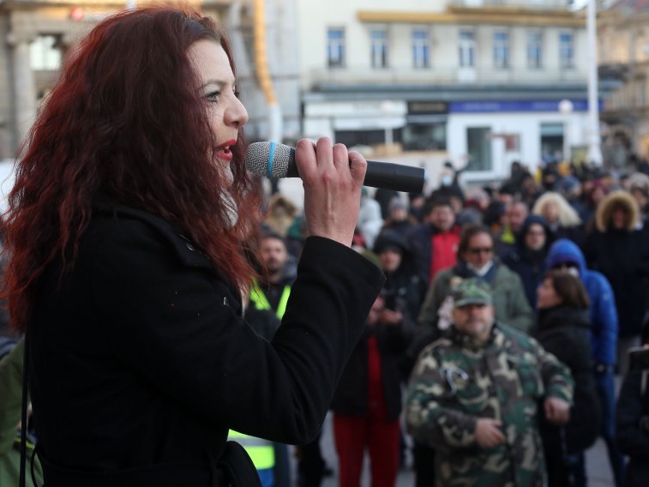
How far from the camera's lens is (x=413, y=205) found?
1542 cm

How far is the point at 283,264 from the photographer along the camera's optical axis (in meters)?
6.61

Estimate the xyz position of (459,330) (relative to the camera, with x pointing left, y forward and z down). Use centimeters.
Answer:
(-70, 518, 46)

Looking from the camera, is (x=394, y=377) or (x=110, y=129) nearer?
(x=110, y=129)

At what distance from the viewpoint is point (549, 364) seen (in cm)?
526

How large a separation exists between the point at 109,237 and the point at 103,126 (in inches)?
7.9

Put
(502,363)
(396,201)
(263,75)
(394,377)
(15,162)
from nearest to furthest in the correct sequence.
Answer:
1. (15,162)
2. (502,363)
3. (394,377)
4. (396,201)
5. (263,75)

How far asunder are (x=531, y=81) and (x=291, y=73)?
11634 mm

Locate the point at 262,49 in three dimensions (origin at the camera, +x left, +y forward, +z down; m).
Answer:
(1.81, 29.06, -5.70)

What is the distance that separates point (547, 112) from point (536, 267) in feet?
118

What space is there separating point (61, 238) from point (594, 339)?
6099 mm

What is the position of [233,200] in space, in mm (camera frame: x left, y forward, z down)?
(166, 1807, -79)

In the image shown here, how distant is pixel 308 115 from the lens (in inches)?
1517

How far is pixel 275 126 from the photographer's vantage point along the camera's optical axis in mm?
24976

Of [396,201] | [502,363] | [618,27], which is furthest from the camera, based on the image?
[618,27]

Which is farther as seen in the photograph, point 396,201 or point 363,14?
point 363,14

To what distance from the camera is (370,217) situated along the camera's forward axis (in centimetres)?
1268

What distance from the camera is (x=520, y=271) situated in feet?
29.6

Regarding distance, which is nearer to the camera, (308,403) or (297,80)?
(308,403)

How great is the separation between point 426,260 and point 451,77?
32906mm

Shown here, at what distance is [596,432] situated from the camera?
5445 mm

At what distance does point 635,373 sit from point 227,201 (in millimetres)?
3504

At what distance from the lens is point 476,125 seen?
42.4 metres
